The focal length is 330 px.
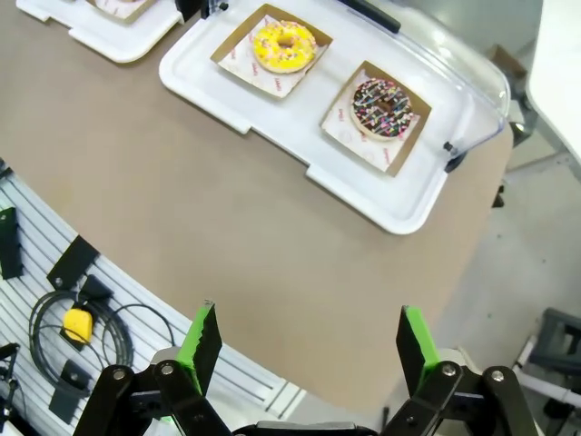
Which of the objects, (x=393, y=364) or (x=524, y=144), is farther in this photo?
(x=524, y=144)

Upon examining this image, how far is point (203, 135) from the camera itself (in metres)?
0.45

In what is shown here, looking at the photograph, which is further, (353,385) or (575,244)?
(575,244)

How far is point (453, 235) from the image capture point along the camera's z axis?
0.48 meters

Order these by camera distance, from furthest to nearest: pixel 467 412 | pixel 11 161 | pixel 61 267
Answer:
pixel 61 267
pixel 11 161
pixel 467 412

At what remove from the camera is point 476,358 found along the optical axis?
139.9cm

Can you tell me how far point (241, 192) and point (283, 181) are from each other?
0.06m

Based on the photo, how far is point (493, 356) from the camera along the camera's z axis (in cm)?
141.2

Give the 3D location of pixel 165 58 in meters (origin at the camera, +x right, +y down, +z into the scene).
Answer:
(-0.187, -0.251, 0.425)

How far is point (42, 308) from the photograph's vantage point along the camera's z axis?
19.67 inches

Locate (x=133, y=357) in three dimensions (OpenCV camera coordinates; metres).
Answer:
(-0.296, 0.247, 0.541)

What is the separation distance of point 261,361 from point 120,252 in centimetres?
25.2

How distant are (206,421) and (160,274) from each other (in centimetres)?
38.7

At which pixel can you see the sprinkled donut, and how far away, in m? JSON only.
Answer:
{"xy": [381, 108], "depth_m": 0.450}

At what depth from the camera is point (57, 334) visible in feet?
1.71

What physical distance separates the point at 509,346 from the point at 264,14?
1.85 meters

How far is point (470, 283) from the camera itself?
1.42 meters

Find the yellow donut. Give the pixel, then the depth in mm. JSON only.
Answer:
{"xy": [283, 46], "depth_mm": 448}

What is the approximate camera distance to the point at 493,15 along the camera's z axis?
1.60 m
